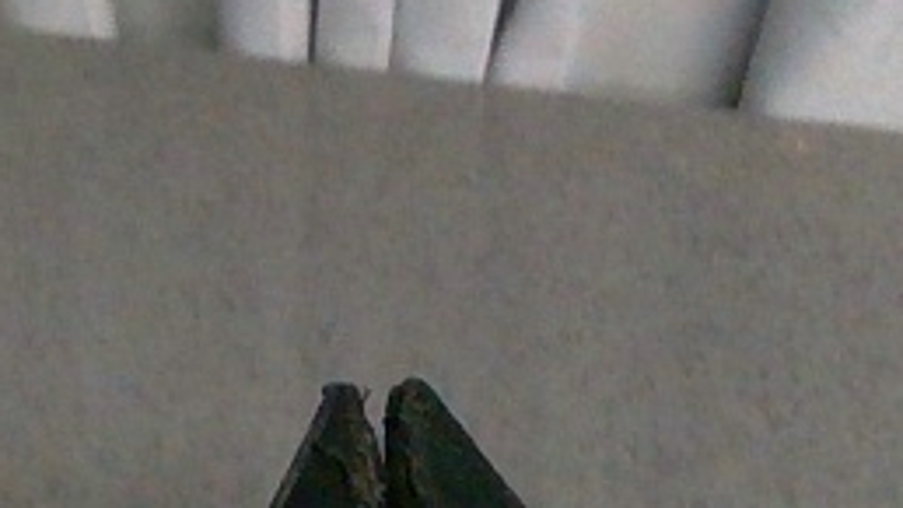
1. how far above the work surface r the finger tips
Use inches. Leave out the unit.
9.7
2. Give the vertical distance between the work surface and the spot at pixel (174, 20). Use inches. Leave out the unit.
0.0
